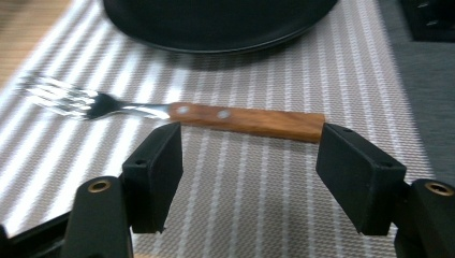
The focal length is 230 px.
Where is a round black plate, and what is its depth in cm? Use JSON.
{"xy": [187, 26], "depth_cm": 19.9}
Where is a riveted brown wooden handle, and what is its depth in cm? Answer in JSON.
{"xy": [296, 126], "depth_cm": 13.4}
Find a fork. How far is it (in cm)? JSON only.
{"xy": [83, 104], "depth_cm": 17.3}
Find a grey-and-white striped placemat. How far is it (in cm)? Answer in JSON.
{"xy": [254, 209], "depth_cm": 12.5}
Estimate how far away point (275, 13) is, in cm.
19.8
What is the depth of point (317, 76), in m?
0.169
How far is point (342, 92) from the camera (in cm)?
15.9
